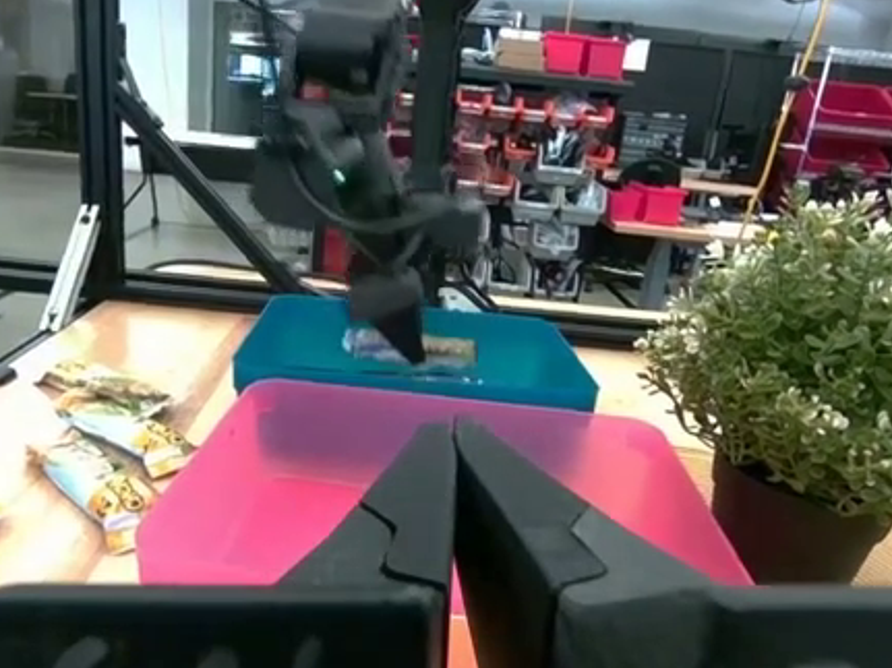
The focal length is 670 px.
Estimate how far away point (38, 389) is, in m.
0.54
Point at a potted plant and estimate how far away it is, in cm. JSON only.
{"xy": [841, 352], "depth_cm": 28.8}
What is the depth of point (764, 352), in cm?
30.0
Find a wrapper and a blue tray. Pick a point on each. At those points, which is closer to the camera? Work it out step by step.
Wrapper: at (110, 493), depth ≈ 39.5 cm
Blue tray: at (528, 371), depth ≈ 61.9 cm
Comparison: 39.5 < 61.9
Closer to the camera: wrapper
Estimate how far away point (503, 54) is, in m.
2.21
